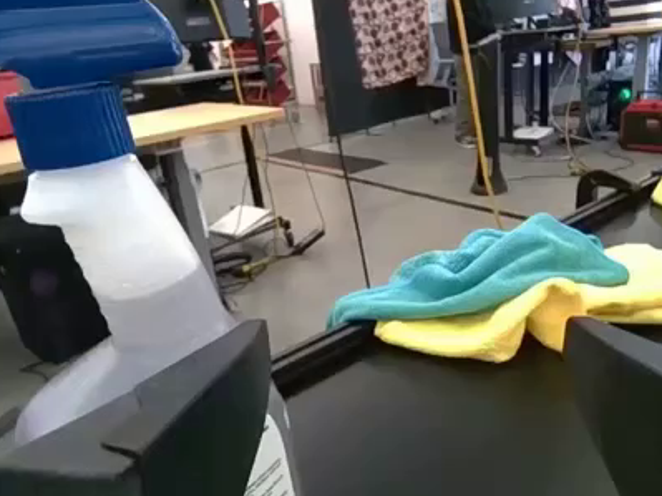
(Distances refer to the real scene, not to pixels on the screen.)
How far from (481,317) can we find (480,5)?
3.674 meters

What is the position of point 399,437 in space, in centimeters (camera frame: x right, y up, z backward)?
(4.7, -12.9, -36.3)

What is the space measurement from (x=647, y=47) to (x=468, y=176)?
1743mm

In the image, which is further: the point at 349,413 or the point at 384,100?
the point at 384,100

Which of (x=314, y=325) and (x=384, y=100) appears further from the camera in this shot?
(x=384, y=100)

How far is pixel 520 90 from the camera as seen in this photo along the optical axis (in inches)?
172.61

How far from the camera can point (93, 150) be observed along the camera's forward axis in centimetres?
17.5

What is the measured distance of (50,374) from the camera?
2.145 meters

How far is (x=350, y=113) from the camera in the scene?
550.5 cm

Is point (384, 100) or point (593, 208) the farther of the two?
point (384, 100)

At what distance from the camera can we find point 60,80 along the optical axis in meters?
0.173

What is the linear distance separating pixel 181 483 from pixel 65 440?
1.6 centimetres

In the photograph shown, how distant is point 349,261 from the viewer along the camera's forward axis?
2.795m

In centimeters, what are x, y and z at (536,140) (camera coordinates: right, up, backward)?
(161.4, 84.4, -411.2)

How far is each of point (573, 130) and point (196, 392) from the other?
4839 mm

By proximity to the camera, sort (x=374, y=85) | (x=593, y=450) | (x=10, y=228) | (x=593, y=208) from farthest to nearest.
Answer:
1. (x=374, y=85)
2. (x=10, y=228)
3. (x=593, y=208)
4. (x=593, y=450)

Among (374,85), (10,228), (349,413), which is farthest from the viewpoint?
(374,85)

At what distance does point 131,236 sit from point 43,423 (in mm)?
74

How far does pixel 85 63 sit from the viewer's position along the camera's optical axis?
0.173 meters

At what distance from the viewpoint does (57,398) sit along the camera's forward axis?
0.200 m

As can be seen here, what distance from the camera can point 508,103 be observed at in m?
4.028

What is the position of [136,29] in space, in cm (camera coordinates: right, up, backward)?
(-6.2, 7.1, -17.8)

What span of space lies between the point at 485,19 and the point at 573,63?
1278 mm
